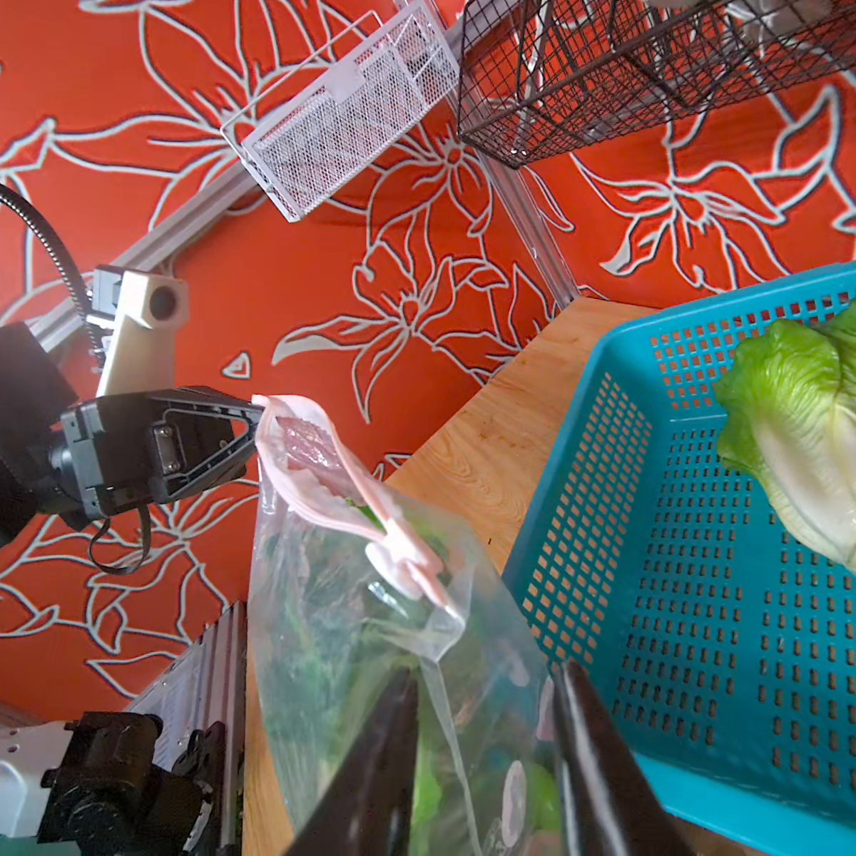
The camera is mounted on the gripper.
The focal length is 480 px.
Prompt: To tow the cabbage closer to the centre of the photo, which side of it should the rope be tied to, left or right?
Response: left

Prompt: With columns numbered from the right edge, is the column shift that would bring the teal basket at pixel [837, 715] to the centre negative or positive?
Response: positive

